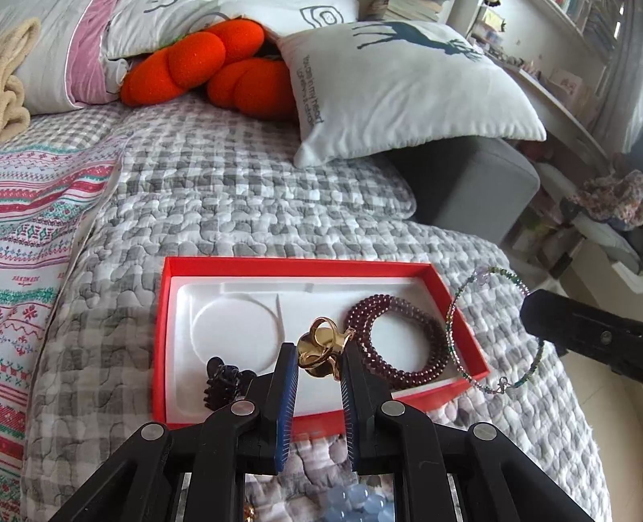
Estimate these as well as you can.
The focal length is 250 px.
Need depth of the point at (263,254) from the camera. About 25.0 centimeters from the camera.
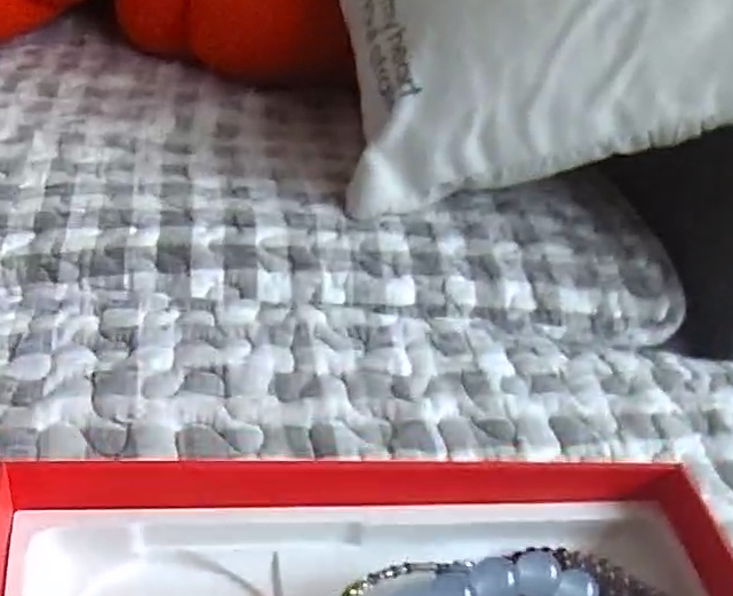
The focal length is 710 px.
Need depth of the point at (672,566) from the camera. About 20.4 centimeters from the camera.
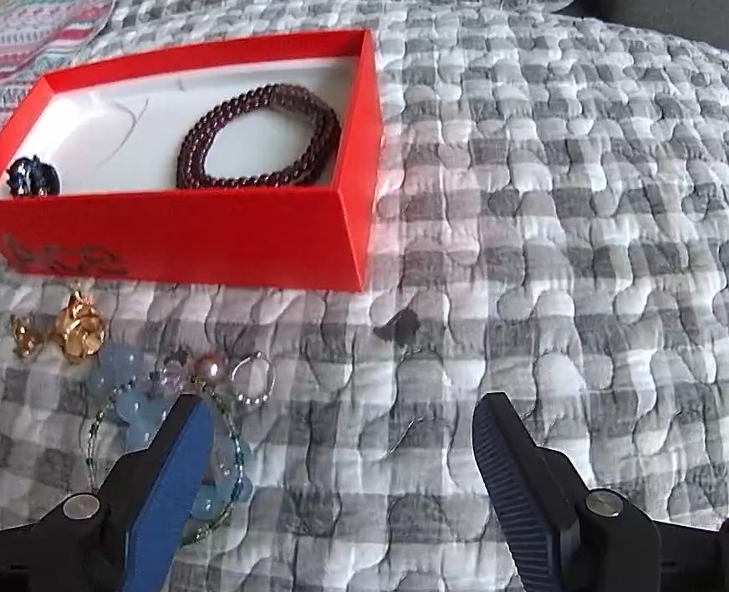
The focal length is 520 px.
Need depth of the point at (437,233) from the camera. About 20.5 centimeters from the camera.
